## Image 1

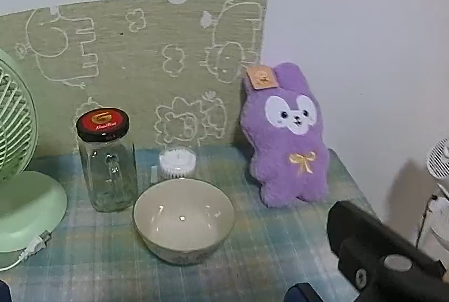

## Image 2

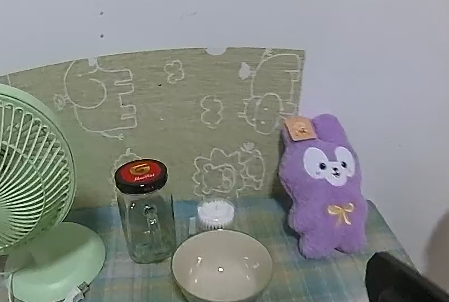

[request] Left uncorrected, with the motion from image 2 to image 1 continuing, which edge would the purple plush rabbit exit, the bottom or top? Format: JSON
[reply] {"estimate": "top"}
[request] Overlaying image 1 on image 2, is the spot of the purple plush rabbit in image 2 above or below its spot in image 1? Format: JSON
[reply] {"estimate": "below"}
